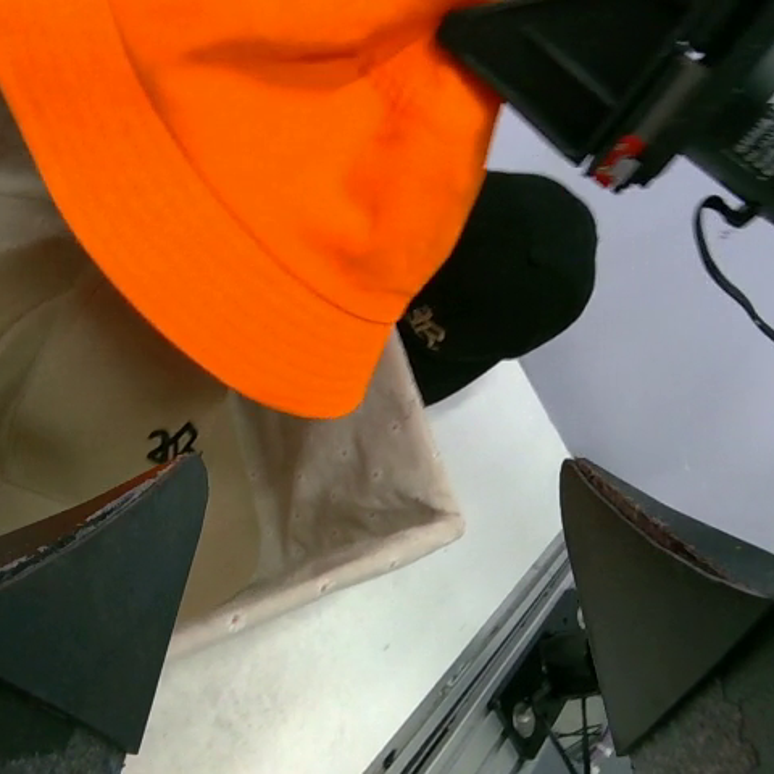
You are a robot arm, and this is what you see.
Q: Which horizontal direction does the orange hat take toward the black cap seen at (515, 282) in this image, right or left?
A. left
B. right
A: B
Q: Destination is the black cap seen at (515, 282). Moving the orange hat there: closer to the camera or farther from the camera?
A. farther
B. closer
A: A
